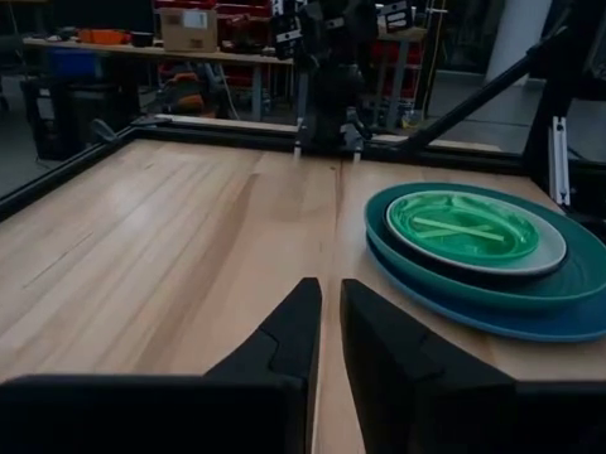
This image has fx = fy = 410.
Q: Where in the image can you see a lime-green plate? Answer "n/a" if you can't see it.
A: (461, 227)
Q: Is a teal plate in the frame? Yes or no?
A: Yes.
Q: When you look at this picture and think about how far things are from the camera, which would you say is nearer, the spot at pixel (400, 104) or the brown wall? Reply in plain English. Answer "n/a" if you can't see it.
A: n/a
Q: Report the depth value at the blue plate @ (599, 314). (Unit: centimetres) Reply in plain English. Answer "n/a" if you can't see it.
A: The range from the camera to the blue plate @ (599, 314) is 37.6 cm.
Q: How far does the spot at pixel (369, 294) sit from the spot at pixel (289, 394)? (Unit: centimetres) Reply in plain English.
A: A string stretched from the spot at pixel (289, 394) to the spot at pixel (369, 294) would measure 6.0 cm.
